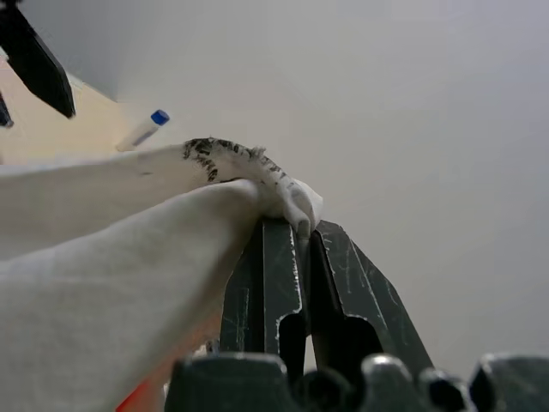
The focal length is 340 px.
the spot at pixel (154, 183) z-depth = 9.1 centimetres
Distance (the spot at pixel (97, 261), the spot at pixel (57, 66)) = 21.8 centimetres
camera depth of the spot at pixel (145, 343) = 7.5 centimetres
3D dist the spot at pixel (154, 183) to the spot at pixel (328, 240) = 4.9 centimetres
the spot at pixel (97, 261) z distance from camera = 7.8 centimetres
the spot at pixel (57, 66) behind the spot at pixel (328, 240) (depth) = 16.0 centimetres
